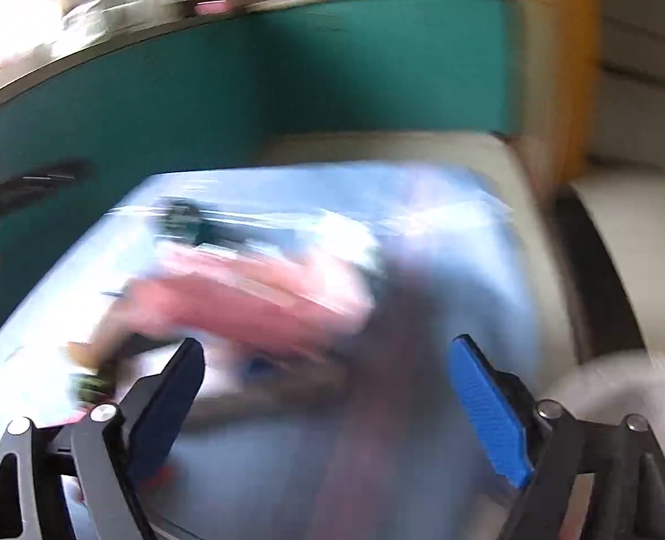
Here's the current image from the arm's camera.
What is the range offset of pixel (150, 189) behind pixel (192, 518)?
With pixel (192, 518) set to zero depth, pixel (150, 189) sits at 335 mm.

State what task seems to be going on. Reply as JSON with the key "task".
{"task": "moving an open gripper near a pile of assorted items on a blue surface, perhaps to pick something up"}

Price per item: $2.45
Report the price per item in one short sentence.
The price per item is $2.45.

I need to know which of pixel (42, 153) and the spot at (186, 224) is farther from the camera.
Given pixel (42, 153) and the spot at (186, 224), the farther one from the lens is pixel (42, 153).

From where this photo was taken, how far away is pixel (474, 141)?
The z-distance from the camera to pixel (474, 141) is 1563 mm.

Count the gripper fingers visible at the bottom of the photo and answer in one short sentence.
There are two gripper fingers visible.

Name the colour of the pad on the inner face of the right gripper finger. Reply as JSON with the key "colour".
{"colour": "blue"}

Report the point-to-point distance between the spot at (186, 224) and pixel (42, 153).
The distance from the spot at (186, 224) to pixel (42, 153) is 705 mm.

